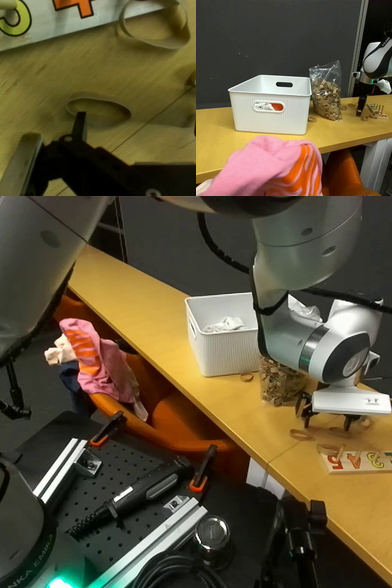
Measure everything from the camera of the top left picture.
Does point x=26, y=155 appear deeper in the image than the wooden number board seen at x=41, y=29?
no

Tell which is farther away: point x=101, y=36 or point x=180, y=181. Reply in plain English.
Of point x=101, y=36 and point x=180, y=181, the more remote from the camera is point x=101, y=36.

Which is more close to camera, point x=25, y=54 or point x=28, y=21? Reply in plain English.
For point x=25, y=54 versus point x=28, y=21, closer to the camera is point x=28, y=21.

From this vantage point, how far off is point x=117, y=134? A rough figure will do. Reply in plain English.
The depth of point x=117, y=134 is 179 millimeters.

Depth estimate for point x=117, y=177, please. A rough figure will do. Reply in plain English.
As far as I can tell, point x=117, y=177 is 78 millimeters from the camera.

